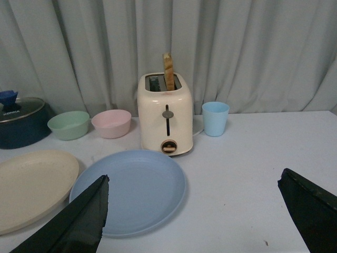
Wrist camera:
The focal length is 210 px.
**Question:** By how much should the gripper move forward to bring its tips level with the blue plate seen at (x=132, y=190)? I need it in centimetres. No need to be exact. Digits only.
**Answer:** 24

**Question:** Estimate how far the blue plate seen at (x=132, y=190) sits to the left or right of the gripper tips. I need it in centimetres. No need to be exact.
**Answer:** left: 8

